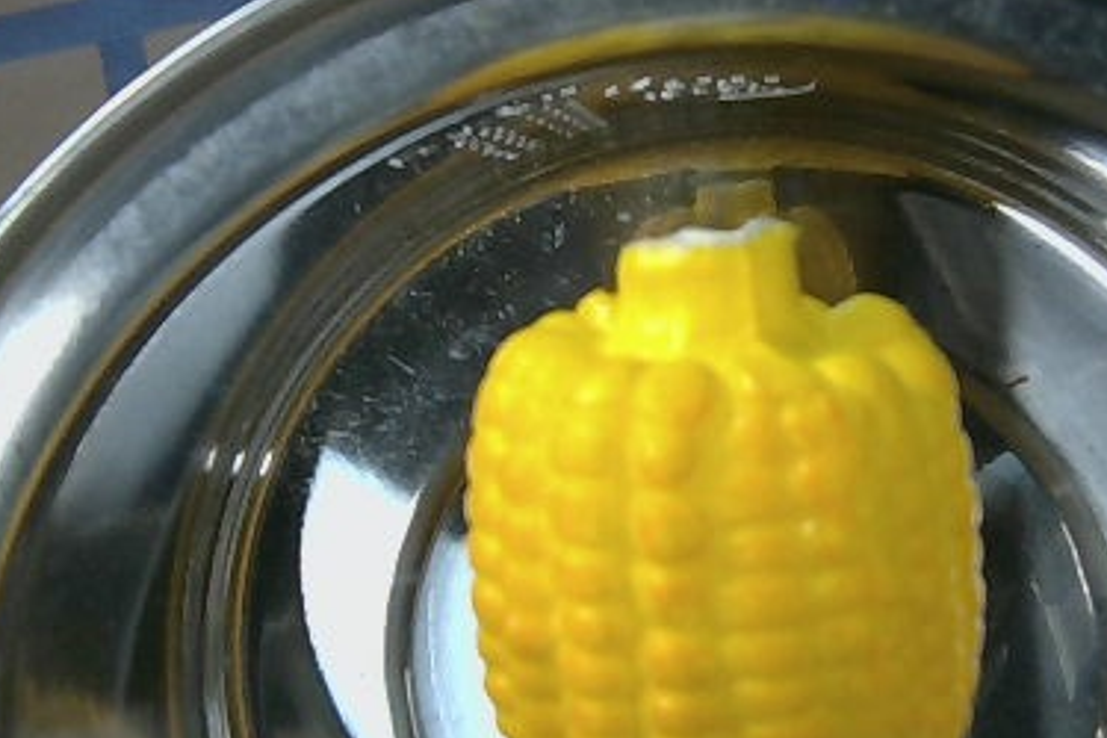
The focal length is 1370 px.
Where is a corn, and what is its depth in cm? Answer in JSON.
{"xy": [724, 580], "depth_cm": 12.3}
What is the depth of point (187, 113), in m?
0.160
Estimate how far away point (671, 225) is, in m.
0.213
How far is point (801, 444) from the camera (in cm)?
12.3
